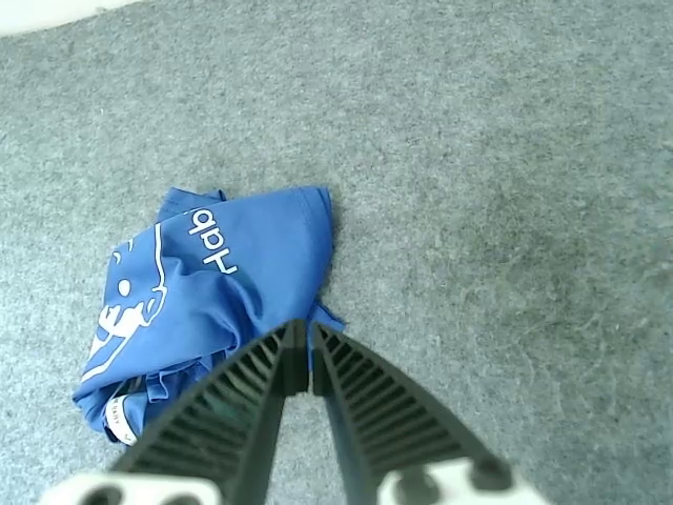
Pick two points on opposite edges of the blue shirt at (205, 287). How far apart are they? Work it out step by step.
Real span ≈ 19.7 cm
Edge pixels: (91, 350), (331, 218)
Span in pixels = √((331 - 91)² + (350 - 218)²) = 274 px
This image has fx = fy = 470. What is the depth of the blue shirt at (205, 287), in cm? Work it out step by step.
Depth = focal length × real span / span in pixels = 470 × 19.7 / 274 = 33.8 cm
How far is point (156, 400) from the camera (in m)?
0.300
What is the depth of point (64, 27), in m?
0.469
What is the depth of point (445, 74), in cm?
36.2
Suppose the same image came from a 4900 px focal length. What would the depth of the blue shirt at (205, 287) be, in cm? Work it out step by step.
Depth = focal length × real span / span in pixels = 4900 × 19.7 / 274 = 352.3 cm
